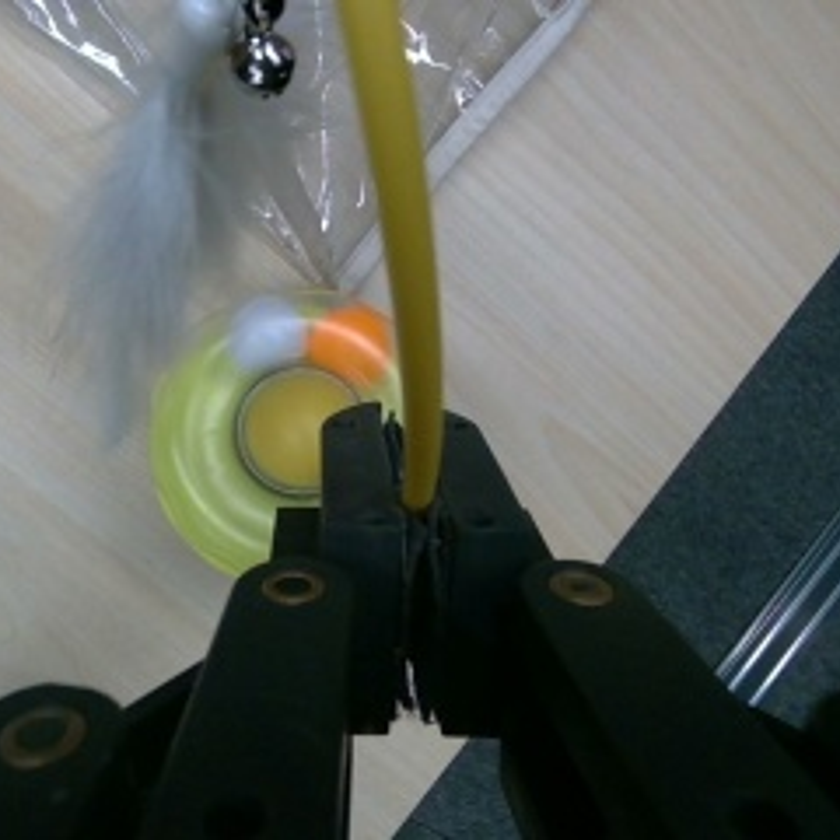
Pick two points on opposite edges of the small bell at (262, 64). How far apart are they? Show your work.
Actual size ~ 2.0 cm
Edge pixels: (236, 64), (292, 64)
Apparent size = 292 - 236 = 56 px
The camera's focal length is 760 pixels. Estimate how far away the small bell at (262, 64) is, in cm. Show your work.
Distance = focal length * actual size / apparent size = 760 * 2.0 / 56 = 27.1 cm
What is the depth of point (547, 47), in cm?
29.6
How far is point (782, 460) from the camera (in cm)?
104.9
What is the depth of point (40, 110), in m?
0.273
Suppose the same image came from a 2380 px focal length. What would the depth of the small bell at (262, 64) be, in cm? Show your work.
Distance = focal length * actual size / apparent size = 2380 * 2.0 / 56 = 85.0 cm
